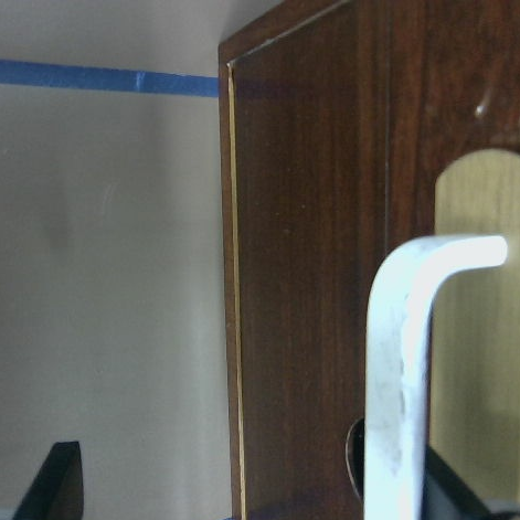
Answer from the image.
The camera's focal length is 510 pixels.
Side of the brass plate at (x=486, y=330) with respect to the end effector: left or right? The brass plate at (x=486, y=330) is positioned to the gripper's right.
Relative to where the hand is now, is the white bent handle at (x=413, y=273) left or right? Measured against the claw, the white bent handle at (x=413, y=273) lies right.
